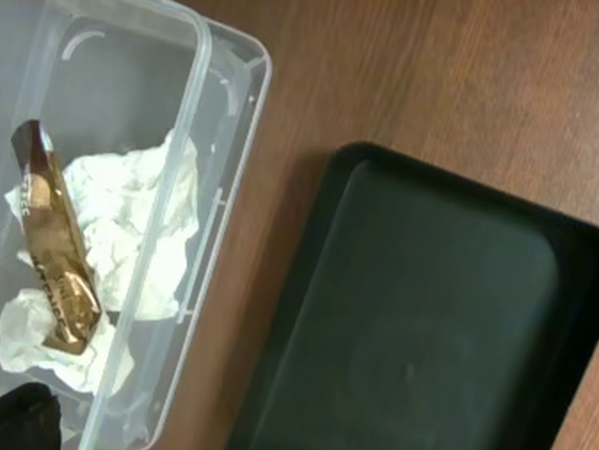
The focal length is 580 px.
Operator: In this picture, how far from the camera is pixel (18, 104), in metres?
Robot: Around 0.443 metres
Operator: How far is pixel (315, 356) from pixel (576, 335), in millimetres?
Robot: Around 174 millimetres
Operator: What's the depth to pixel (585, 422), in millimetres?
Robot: Around 366 millimetres
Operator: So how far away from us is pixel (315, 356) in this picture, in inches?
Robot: Around 16.2 inches
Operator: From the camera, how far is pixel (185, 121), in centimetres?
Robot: Around 31.6 centimetres
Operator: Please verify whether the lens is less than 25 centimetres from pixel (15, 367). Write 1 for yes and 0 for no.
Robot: 0
